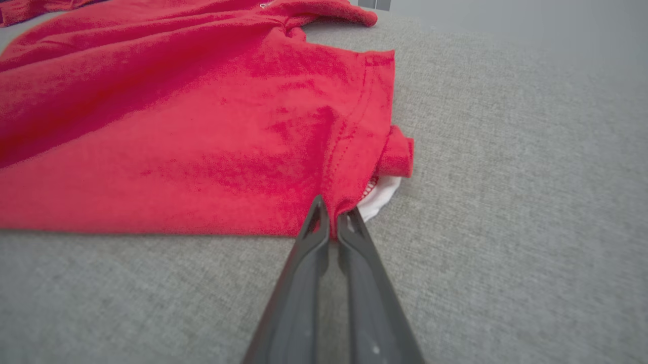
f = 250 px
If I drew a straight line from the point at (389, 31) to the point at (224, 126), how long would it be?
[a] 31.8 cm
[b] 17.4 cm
b
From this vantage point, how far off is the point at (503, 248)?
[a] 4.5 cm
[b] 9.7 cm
b
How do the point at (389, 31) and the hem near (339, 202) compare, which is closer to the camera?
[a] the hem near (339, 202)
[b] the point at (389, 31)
a
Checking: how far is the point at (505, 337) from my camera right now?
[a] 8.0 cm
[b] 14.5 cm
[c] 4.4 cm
a
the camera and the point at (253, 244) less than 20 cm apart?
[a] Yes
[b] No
a
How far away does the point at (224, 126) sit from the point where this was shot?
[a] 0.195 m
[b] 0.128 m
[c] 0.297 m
b
